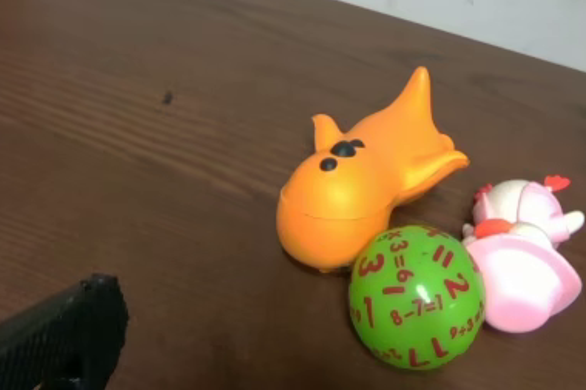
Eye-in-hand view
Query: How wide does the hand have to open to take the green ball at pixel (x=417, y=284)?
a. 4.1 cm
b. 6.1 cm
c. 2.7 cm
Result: b
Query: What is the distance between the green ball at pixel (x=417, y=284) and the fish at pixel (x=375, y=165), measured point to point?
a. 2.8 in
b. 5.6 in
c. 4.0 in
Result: a
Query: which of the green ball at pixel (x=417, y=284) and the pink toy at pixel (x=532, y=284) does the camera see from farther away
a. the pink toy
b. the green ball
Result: a
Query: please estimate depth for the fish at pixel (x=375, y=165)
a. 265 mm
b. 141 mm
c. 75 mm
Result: a
